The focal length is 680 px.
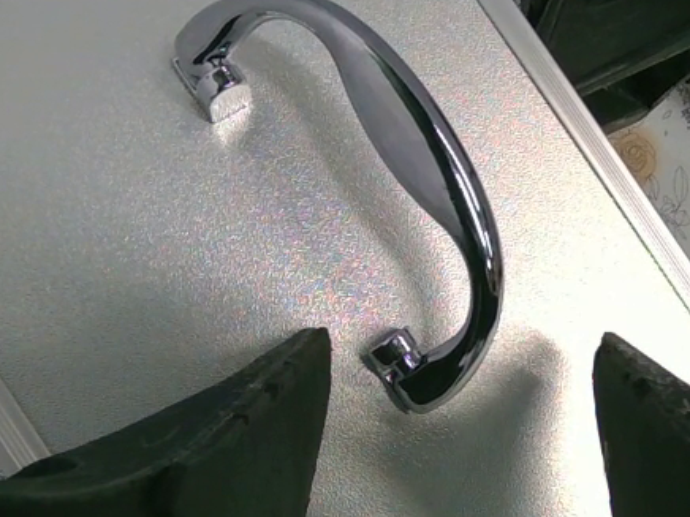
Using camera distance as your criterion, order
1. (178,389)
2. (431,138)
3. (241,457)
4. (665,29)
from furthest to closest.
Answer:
(665,29) → (178,389) → (431,138) → (241,457)

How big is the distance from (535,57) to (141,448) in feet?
0.46

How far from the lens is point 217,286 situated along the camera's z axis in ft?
0.54

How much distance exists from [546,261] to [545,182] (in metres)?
0.02

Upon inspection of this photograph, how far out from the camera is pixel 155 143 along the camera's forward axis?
171 mm

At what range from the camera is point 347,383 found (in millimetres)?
165

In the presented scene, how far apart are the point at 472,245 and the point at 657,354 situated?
0.218 feet

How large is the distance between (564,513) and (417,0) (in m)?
0.14

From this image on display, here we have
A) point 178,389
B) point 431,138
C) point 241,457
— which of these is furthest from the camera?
point 178,389

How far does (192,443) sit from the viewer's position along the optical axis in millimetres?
88

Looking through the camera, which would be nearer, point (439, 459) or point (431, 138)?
point (431, 138)

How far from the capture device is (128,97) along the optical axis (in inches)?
6.77

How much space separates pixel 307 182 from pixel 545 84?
0.222 ft

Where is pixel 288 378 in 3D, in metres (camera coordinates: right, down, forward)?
(-0.009, 0.021, 0.119)

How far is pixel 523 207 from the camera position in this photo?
171mm

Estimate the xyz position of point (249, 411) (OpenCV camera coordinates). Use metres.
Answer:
(-0.013, 0.022, 0.101)

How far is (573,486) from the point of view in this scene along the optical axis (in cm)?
16.2

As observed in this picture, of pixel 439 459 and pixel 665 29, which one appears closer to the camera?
pixel 439 459

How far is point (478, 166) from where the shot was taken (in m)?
0.17

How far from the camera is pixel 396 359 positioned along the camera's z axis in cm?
16.1

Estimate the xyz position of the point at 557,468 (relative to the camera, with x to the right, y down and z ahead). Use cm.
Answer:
(5.3, 5.3, 16.3)

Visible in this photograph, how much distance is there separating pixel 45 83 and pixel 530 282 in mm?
125

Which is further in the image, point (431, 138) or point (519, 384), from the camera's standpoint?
point (519, 384)
